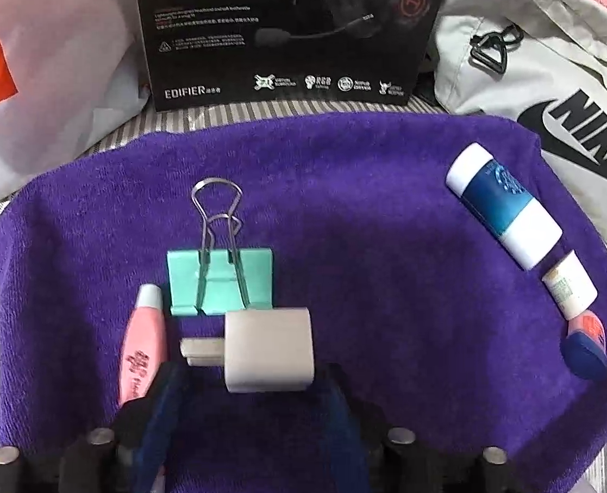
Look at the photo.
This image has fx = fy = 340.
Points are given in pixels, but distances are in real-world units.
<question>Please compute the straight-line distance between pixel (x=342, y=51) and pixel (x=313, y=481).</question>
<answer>25.8 cm</answer>
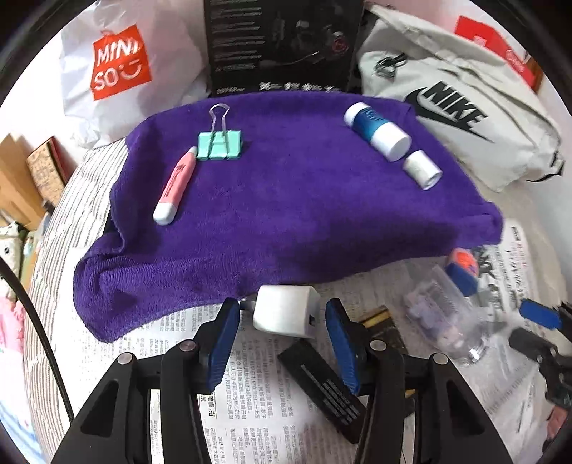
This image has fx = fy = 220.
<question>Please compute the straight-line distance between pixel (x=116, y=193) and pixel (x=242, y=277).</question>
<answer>12.5 cm</answer>
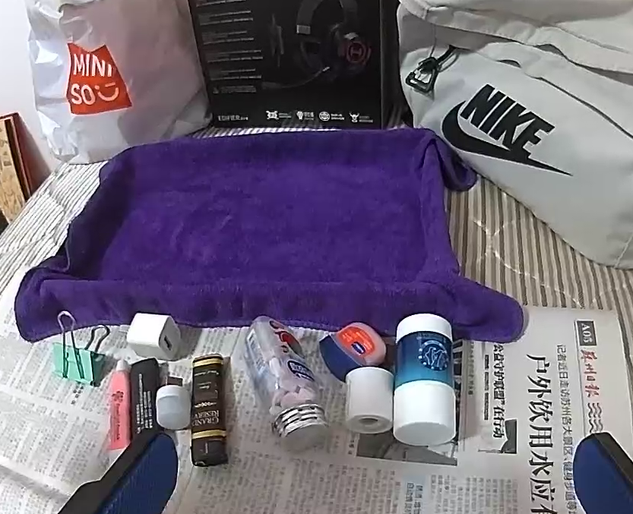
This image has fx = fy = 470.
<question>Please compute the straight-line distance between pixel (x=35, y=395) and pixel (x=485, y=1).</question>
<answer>49.4 cm</answer>
